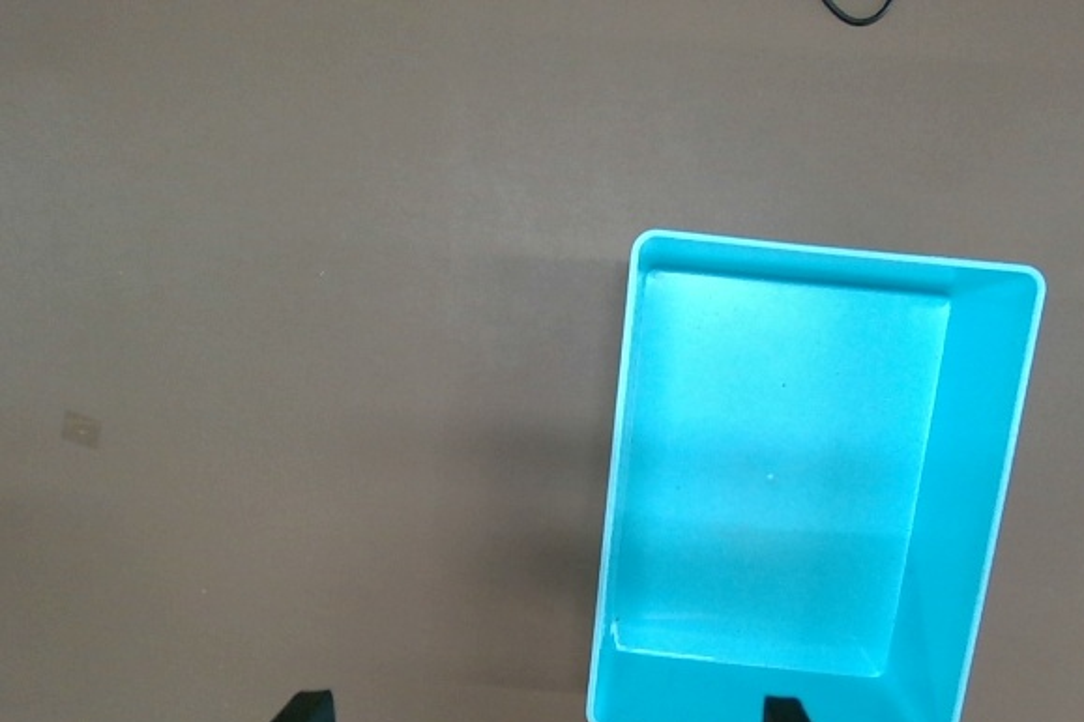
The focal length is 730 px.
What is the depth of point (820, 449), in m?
0.536
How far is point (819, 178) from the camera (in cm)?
50.5
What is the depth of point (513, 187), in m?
0.513
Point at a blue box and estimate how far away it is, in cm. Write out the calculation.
Position in the image: (820, 401)
Endpoints: (611, 478), (998, 517)
Size in the image = sqrt((998 - 611)^2 + (517 - 478)^2) = 389 px
Physical size ≈ 25.8 cm
Depth = focal length * physical size / size in the image = 730 * 25.8 / 389 = 48.4 cm
